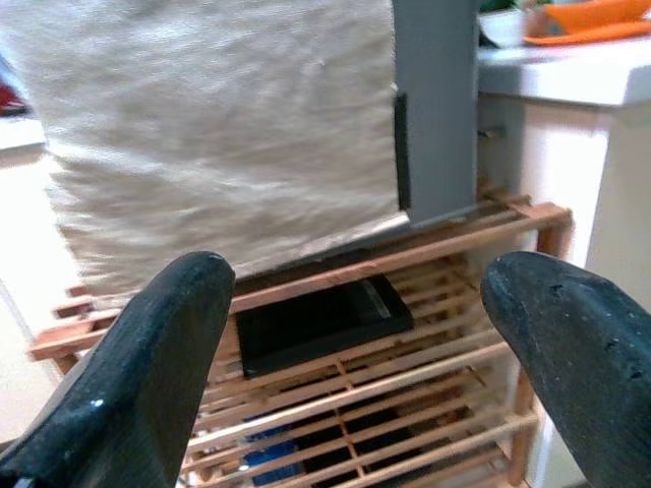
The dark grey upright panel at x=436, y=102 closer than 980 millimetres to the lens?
Yes
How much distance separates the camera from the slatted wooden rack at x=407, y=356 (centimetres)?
61.1 centimetres
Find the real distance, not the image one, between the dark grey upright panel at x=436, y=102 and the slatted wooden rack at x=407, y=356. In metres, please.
0.367 metres
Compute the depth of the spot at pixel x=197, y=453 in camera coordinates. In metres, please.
0.603 metres
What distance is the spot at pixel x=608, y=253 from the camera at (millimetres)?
513 millimetres
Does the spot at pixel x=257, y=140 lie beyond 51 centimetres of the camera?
No
